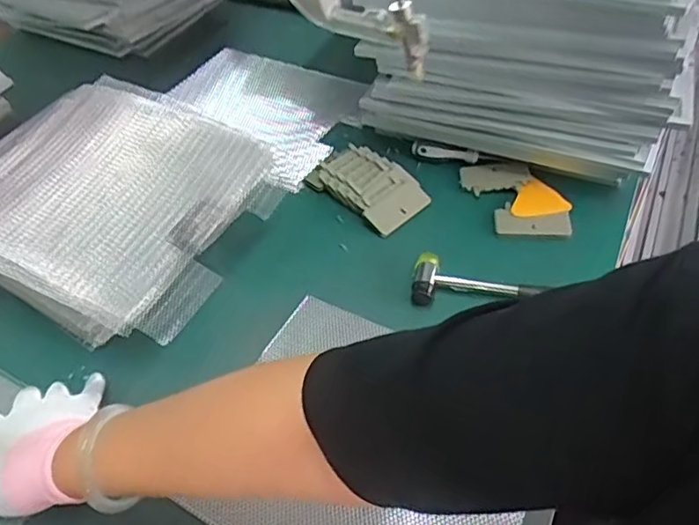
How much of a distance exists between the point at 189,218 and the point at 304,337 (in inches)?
6.87

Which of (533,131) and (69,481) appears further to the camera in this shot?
(533,131)

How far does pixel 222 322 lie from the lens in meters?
0.668

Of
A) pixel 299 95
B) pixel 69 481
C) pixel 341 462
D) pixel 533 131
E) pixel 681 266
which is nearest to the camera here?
pixel 681 266

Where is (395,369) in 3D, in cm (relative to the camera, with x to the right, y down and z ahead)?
(2.6, 6.0, 32.9)

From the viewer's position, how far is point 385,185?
745mm

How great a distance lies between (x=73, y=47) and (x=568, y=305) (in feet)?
3.561

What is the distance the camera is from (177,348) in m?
0.646

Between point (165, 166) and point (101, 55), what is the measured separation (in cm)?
54.0

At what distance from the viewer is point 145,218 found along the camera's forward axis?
60.9cm

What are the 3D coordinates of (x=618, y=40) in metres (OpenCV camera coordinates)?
(0.273, -0.225, 0.594)

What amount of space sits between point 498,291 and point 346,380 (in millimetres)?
343

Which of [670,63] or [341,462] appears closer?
[341,462]

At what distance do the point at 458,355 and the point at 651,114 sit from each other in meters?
0.461

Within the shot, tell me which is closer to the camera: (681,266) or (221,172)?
(681,266)

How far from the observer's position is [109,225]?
23.84 inches

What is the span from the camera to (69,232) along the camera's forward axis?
603 mm

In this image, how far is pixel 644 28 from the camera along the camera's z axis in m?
0.568

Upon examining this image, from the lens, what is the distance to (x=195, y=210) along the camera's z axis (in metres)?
0.617

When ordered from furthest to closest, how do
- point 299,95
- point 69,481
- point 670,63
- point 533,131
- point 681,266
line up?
point 299,95, point 533,131, point 670,63, point 69,481, point 681,266

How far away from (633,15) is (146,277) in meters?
0.529

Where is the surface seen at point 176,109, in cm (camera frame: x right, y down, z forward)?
(-20.1, -17.8, 68.0)

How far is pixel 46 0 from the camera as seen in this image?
100.7 centimetres
